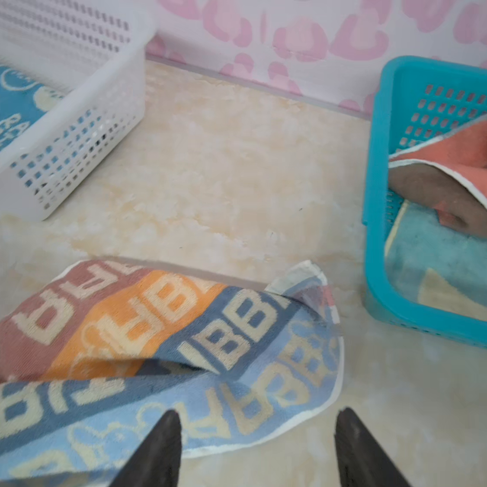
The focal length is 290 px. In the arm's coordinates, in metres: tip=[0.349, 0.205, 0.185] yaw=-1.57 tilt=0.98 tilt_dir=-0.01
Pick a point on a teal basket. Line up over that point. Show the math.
Teal basket: pixel (431, 96)
Spot straight below the gripper: (247, 430)
Error right in the image ≈ 0.189 m
Error up in the image ≈ 0.284 m
Image right, in the arm's axes = (cos(yaw), sin(yaw)) = (cos(-1.57), sin(-1.57)) = (0.001, -1.000)
Image up, in the arm's axes = (-sin(yaw), cos(yaw)) = (1.000, 0.001)
Move = error right * image right + error up * image up = 0.189 * (0.001, -1.000) + 0.284 * (1.000, 0.001) = (0.284, -0.189) m
New position = tip + move = (0.349, 0.205) + (0.284, -0.189) = (0.633, 0.016) m
Length of the move = sqrt(0.284^2 + (-0.189)^2) = 0.341 m
Lined up already (within 0.02 m)? 0.341 >= 0.02, so no
